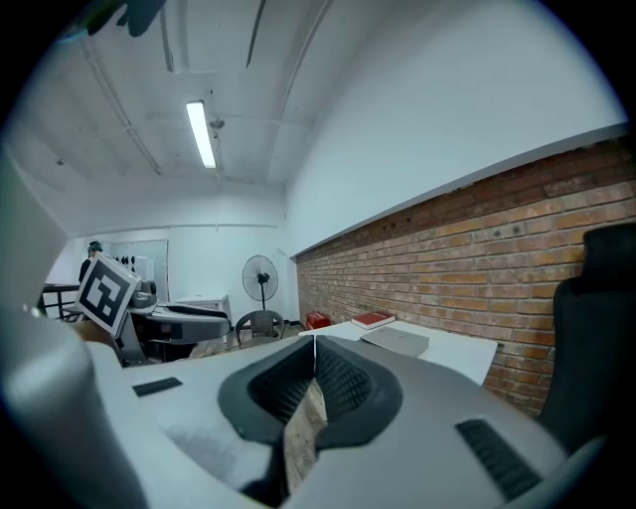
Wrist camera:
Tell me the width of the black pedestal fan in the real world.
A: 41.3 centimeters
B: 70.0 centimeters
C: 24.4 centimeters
B
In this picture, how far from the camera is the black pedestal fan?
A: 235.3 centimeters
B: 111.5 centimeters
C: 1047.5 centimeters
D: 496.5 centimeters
A
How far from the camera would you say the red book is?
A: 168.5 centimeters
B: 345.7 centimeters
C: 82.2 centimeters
C
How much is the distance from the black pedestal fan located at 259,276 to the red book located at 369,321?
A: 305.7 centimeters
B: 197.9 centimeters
B
